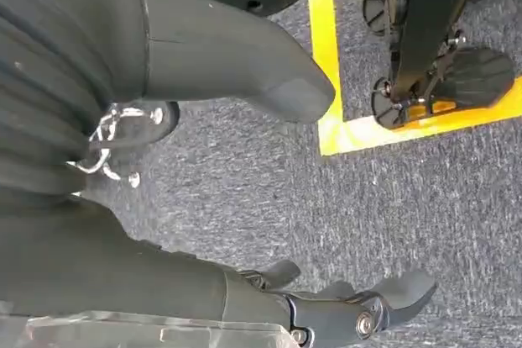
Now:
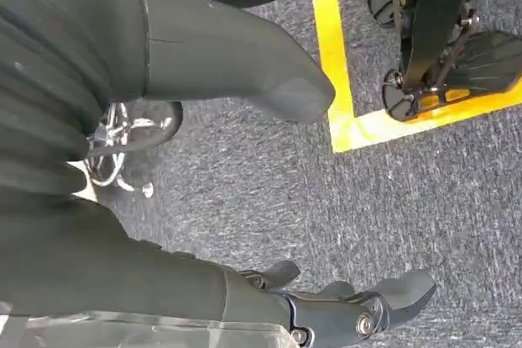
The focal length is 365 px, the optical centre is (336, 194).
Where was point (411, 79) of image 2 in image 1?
[400, 89]
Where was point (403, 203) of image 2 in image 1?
[385, 209]
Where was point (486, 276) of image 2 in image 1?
[461, 285]
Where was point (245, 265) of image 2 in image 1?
[228, 260]
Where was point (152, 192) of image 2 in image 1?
[138, 182]
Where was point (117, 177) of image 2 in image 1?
[104, 165]
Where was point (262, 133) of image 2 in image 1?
[251, 131]
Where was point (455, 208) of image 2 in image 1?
[435, 217]
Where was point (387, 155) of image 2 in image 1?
[372, 160]
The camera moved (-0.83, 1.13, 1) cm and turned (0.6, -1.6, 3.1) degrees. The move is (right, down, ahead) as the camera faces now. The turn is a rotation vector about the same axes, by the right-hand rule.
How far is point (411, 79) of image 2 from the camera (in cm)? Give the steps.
Same point in image 1: (400, 89)
Lens distortion: small
Corrected for the turn = (400, 89) rotated by (-0.6, 1.6, -3.1) degrees = (405, 89)
Shift in y = 89 − 79 = 10 px
Pixels from centre = 89 − 194 = -105 px
Depth = (focal length × move down − pixels from centre × move ahead) ÷ shift = (365 × 1.13 − (-105) × 1) ÷ 10 = (412.45 − (-105)) ÷ 10 = 517.45 ÷ 10 = 51.7 cm
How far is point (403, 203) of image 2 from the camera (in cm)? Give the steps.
Same point in image 1: (385, 209)
Lens distortion: small
Corrected for the turn = (385, 209) rotated by (-0.6, 1.6, -3.1) degrees = (396, 210)
Shift in x = 396 − 403 = -7 px, too small to triangulate
Depth ≈ 61.0 cm
